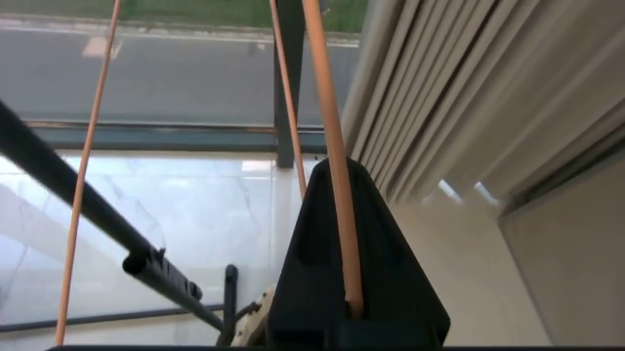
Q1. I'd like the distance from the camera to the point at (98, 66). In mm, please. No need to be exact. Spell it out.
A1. One thousand five millimetres

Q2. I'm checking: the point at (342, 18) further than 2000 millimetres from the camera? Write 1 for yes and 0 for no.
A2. 0

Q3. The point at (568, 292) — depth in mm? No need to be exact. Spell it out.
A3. One thousand seven millimetres

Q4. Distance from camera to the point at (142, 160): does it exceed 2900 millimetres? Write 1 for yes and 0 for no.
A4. 0

